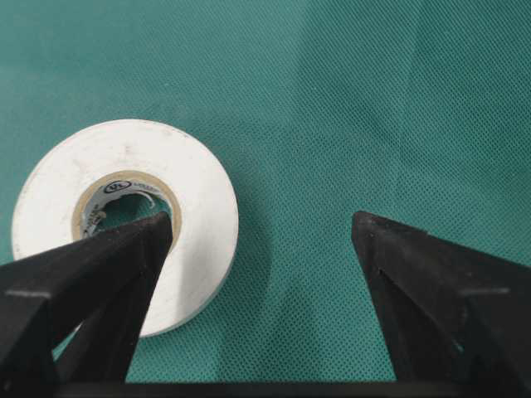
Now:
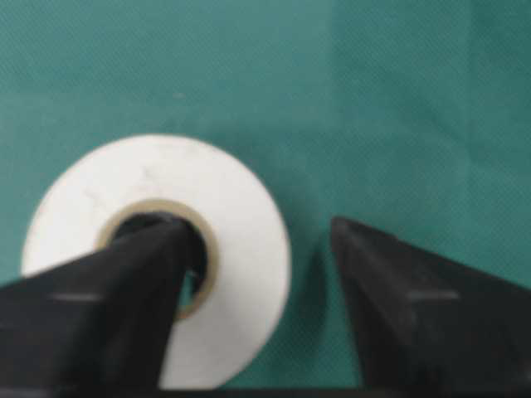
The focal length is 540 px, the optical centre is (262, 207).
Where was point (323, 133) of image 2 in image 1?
[281, 128]
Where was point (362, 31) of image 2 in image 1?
[323, 49]
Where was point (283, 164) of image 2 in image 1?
[246, 149]
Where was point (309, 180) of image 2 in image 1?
[266, 164]
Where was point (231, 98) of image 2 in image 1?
[208, 91]
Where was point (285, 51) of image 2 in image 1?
[258, 58]
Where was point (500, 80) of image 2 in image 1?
[434, 99]
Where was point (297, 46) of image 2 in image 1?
[268, 55]
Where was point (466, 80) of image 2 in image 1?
[405, 97]
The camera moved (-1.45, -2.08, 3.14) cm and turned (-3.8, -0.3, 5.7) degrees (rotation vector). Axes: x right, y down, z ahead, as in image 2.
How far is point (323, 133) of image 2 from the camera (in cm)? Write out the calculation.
Same point in image 1: (281, 128)
Lens distortion: small
Without the rotation = (281, 128) rotated by (3.8, 0.3, -5.7) degrees = (274, 89)
Parallax in x = 274 - 323 = -49 px
Pixels from centre = 274 - 262 = 12 px
Depth = (focal length × move right - pixels from centre × move ahead) / parallax = (540 × (-1.45) - 12 × 3.14) / (-49) = (-783 - 37.68) / (-49) = -820.68 / (-49) = 16.7 cm
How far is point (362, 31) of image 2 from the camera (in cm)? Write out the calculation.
Same point in image 1: (323, 49)
Lens distortion: small
Without the rotation = (323, 49) rotated by (3.8, 0.3, -5.7) degrees = (309, 4)
Parallax in x = 309 - 362 = -53 px
Pixels from centre = 309 - 262 = 47 px
Depth = (focal length × move right - pixels from centre × move ahead) / parallax = (540 × (-1.45) - 47 × 3.14) / (-53) = (-783 - 147.58) / (-53) = -930.58 / (-53) = 17.6 cm
